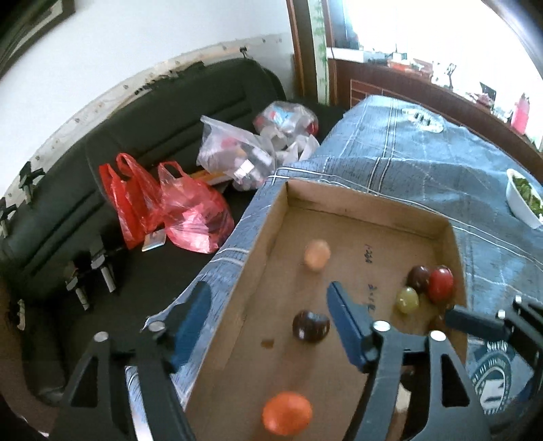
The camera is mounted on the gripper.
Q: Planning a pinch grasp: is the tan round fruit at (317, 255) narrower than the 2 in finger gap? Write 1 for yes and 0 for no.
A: 1
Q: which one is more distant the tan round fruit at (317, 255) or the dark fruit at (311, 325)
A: tan round fruit
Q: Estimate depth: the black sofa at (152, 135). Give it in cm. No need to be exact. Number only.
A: 72
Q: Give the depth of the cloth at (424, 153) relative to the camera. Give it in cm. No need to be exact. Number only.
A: 31
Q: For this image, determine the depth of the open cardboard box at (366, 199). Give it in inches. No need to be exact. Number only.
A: 8
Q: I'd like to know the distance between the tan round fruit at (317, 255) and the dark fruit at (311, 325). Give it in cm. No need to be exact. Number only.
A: 6
